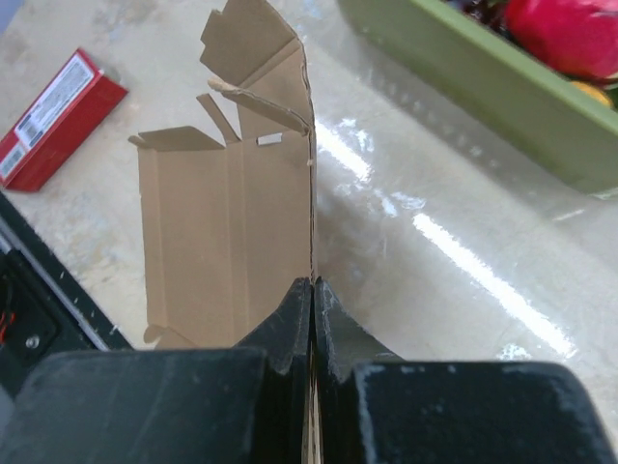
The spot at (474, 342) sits 346 mm from the camera.
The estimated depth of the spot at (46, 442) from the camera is 29 mm.
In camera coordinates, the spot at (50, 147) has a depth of 438 mm.
